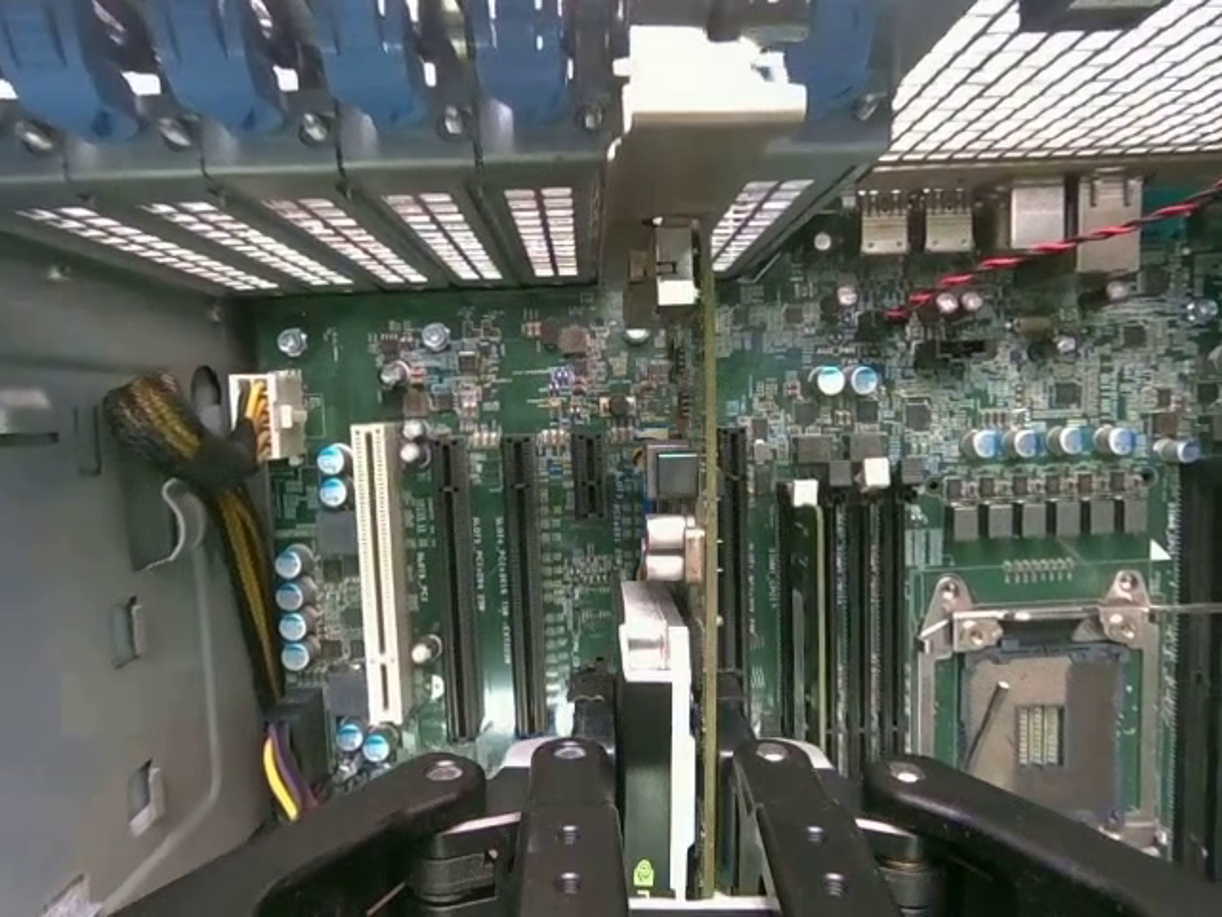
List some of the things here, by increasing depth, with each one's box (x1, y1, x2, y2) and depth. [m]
- blue plastic clip: [145, 0, 284, 134]; 0.095 m
- blue plastic clip: [0, 0, 139, 143]; 0.095 m
- blue plastic clip: [309, 0, 428, 128]; 0.096 m
- blue plastic clip: [468, 0, 567, 124]; 0.098 m
- blue plastic clip: [783, 0, 876, 124]; 0.100 m
- black power cable bundle: [103, 373, 284, 711]; 0.152 m
- white PCI slot: [351, 424, 412, 724]; 0.207 m
- black PCIe slot: [433, 437, 483, 741]; 0.213 m
- black PCIe slot: [571, 432, 607, 520]; 0.215 m
- blue capacitor: [273, 544, 315, 579]; 0.216 m
- blue capacitor: [960, 430, 1002, 460]; 0.217 m
- blue capacitor: [1094, 424, 1138, 457]; 0.218 m
- blue capacitor: [848, 367, 880, 395]; 0.218 m
- black PCIe slot: [500, 436, 548, 737]; 0.219 m
- black PCIe slot: [876, 487, 909, 758]; 0.220 m
- blue capacitor: [334, 718, 365, 753]; 0.221 m
- black PCIe slot: [718, 428, 750, 676]; 0.221 m
- black PCIe slot: [842, 497, 874, 778]; 0.225 m
- green motherboard: [256, 227, 1218, 848]; 0.227 m
- black PCIe slot: [1174, 462, 1222, 881]; 0.233 m

